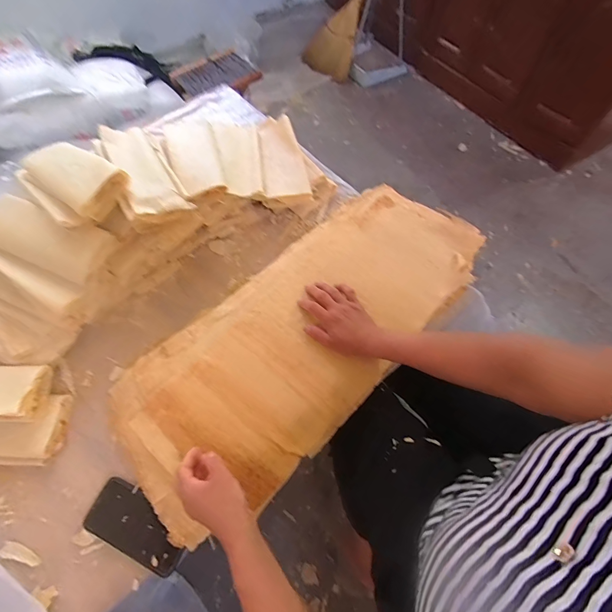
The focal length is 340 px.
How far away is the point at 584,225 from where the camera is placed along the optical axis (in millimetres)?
1346

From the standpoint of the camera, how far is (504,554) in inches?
9.06

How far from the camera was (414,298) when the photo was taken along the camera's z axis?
0.651 meters

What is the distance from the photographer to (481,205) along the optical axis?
1428mm

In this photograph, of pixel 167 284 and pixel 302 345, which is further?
pixel 167 284

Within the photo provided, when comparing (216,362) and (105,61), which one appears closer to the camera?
(216,362)

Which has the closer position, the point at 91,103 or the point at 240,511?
the point at 240,511

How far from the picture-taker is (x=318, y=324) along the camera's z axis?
600 millimetres

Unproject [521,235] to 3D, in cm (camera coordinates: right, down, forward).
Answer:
(86.9, -28.5, 135.3)

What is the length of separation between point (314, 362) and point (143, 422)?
11.99 inches

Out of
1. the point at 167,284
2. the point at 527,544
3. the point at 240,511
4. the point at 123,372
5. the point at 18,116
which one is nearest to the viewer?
the point at 527,544

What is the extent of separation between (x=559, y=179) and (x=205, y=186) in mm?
1557

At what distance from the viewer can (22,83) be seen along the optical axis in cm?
139.5

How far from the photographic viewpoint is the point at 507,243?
1.339 m

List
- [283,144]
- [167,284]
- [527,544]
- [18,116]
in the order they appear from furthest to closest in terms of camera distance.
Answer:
[18,116]
[283,144]
[167,284]
[527,544]

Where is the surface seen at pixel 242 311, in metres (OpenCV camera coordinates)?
(-0.123, 0.011, 0.650)

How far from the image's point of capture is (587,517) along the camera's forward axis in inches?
8.44

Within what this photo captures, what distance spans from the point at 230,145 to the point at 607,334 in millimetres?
1343

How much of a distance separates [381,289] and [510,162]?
134.2cm

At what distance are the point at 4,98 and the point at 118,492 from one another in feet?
5.412

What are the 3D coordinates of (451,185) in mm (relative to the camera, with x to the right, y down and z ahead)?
(668, -554, 1542)

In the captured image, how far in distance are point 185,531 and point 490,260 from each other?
1315 mm

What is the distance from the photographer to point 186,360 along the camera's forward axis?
60.3cm
